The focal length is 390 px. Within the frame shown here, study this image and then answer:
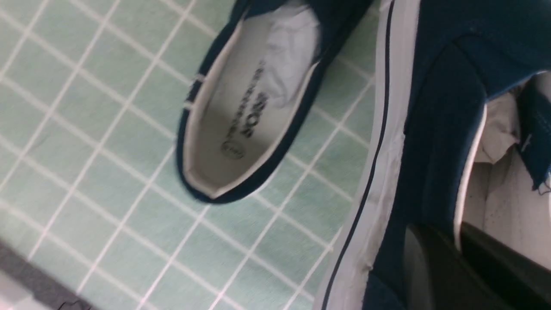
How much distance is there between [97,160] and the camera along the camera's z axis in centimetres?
33.1

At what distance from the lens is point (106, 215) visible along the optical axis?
329mm

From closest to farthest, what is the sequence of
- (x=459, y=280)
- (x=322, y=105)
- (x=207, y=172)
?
1. (x=459, y=280)
2. (x=207, y=172)
3. (x=322, y=105)

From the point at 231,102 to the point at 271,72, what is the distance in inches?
1.40

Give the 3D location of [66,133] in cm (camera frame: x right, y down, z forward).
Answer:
(-18.4, -2.4, 33.3)

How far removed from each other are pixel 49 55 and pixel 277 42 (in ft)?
0.677

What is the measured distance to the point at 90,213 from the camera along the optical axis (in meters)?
0.330

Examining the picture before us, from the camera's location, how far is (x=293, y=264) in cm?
32.2

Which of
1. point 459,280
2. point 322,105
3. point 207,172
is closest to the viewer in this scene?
point 459,280

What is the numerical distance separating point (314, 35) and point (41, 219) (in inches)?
10.82

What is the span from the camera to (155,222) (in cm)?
32.7

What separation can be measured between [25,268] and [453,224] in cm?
36.2

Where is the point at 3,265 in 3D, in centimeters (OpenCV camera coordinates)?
(-24.2, 9.0, 33.8)

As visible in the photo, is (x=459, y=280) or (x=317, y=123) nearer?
(x=459, y=280)

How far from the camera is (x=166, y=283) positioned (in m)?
0.330

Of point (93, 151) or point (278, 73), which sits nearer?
point (278, 73)

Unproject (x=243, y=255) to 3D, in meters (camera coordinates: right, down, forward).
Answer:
(-0.033, 0.077, 0.325)

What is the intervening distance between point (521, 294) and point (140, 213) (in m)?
0.301

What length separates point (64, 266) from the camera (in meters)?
0.333

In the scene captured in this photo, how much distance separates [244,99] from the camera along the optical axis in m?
0.275

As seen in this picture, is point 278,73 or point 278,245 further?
point 278,245

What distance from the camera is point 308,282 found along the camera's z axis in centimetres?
32.3

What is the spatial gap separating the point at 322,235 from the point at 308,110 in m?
0.119
